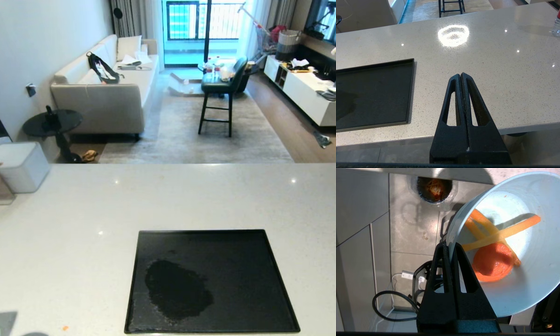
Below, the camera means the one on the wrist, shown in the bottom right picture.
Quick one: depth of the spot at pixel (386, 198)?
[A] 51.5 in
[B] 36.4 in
[B]
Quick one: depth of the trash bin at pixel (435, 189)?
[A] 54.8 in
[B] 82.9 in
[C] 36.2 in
[C]
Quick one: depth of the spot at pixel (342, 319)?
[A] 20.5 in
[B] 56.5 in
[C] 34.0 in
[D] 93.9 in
[A]
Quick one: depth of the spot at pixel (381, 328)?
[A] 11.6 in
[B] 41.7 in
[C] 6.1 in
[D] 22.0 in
[B]
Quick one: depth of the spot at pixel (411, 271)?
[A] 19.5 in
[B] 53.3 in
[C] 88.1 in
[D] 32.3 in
[B]
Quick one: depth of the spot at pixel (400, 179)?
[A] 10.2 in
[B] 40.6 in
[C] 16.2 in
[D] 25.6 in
[B]
